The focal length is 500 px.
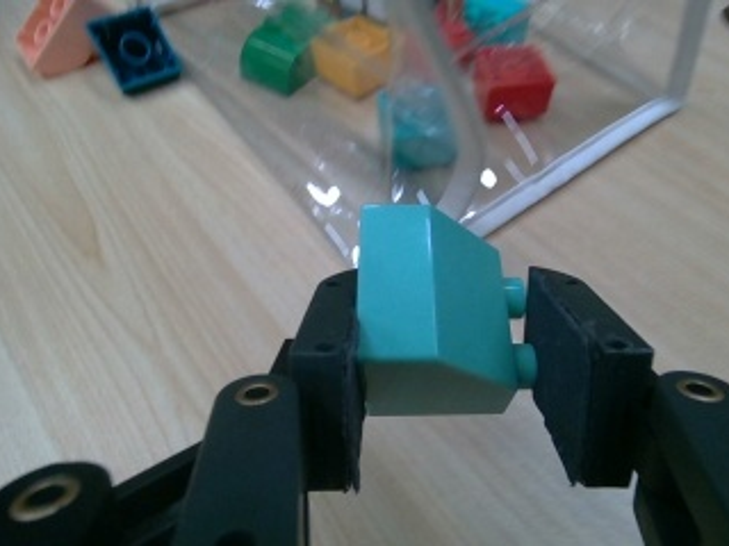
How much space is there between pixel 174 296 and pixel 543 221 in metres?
0.150

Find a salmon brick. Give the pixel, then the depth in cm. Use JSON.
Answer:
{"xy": [58, 35], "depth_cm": 25.8}

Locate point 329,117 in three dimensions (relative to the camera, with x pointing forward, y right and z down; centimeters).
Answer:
(24.8, -1.7, -7.7)

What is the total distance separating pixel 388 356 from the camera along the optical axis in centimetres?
7.9

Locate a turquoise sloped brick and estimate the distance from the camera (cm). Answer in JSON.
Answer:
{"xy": [429, 308], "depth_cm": 8.2}

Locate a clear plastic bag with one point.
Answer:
[595,149]

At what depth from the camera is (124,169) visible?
230mm

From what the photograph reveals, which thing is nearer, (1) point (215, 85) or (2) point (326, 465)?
(2) point (326, 465)

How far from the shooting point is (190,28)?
29.6cm

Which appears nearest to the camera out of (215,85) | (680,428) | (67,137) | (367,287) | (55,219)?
(680,428)

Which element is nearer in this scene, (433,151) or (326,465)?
(326,465)

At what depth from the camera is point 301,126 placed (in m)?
0.244

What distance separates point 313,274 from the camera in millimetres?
194

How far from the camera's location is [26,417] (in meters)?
0.165

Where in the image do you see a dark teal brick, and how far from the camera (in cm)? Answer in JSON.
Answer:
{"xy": [135, 46], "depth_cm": 25.2}

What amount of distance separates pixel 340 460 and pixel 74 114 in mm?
250

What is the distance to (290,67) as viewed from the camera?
0.814 feet

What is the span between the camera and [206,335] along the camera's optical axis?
18.0 cm

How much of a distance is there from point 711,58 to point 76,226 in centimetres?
34.7

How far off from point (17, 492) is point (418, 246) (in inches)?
2.50

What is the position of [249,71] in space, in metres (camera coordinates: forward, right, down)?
(0.262, -0.059, -0.105)
